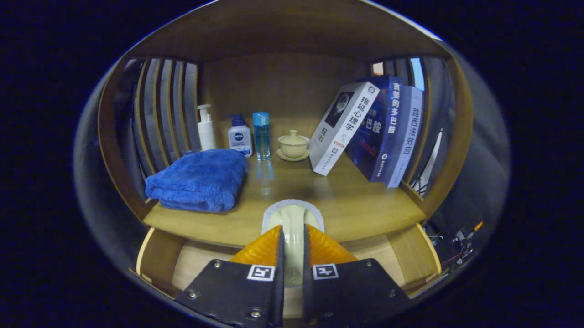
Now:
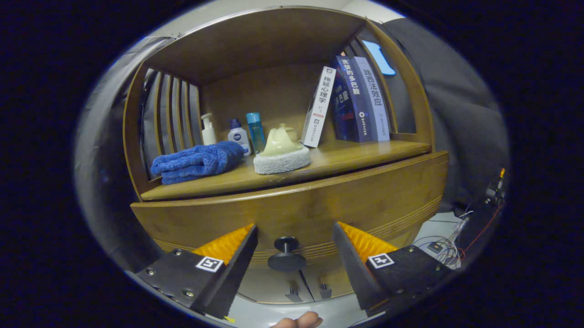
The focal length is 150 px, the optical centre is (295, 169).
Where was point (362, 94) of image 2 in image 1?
[396, 134]
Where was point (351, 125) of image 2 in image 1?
[368, 158]
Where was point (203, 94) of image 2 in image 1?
[203, 73]
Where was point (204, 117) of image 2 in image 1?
[201, 108]
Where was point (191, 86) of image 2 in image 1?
[188, 66]
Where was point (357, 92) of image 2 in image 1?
[392, 130]
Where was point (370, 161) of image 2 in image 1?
[369, 238]
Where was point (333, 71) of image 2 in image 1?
[375, 91]
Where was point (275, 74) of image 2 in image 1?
[298, 62]
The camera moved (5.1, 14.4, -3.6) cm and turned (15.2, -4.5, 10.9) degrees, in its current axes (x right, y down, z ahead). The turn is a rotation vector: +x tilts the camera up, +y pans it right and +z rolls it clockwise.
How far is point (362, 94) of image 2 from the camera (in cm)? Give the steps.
In image 1: (396, 134)
Lens distortion: too large to triangulate
Estimated depth ≈ 27.6 cm
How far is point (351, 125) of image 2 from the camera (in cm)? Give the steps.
In image 1: (368, 158)
Lens distortion: too large to triangulate
Estimated depth ≈ 33.3 cm
